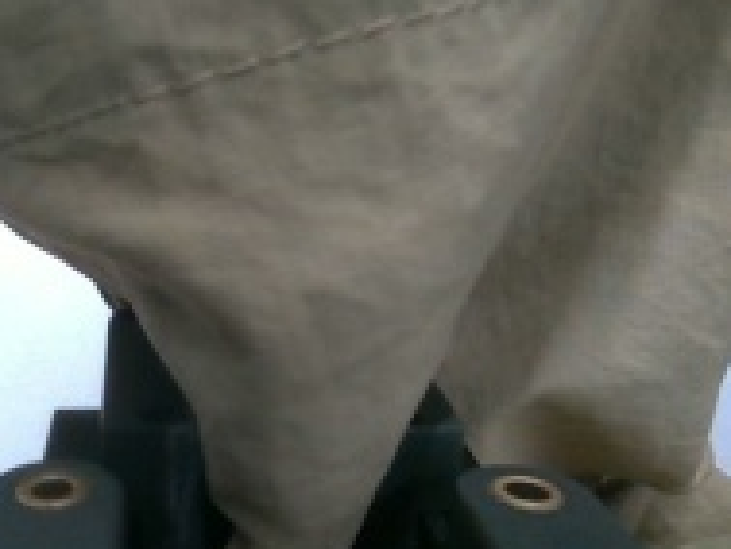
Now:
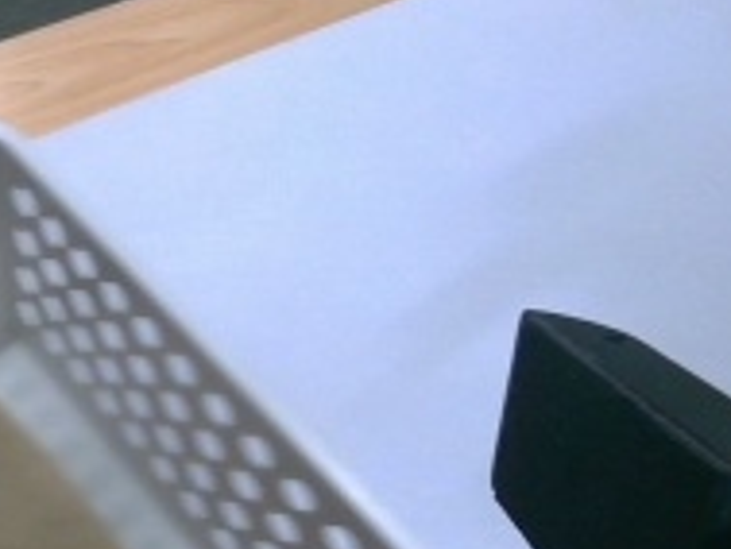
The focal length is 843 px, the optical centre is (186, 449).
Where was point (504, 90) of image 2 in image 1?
hidden
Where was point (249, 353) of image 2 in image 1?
out of view
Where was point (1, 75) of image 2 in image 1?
out of view
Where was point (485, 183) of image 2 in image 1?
[67, 367]
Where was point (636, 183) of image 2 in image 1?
hidden
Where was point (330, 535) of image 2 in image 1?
out of view
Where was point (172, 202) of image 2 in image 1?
out of view
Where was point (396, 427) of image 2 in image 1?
out of view
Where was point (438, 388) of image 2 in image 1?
out of view
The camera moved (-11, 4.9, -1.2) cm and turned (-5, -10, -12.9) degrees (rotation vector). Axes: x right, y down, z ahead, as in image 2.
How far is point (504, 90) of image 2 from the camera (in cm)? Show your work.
Same point in image 1: hidden, so can't triangulate
Depth ≈ 41.6 cm
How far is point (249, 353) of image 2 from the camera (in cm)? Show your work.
Same point in image 1: out of view, so can't triangulate
Depth ≈ 30.8 cm
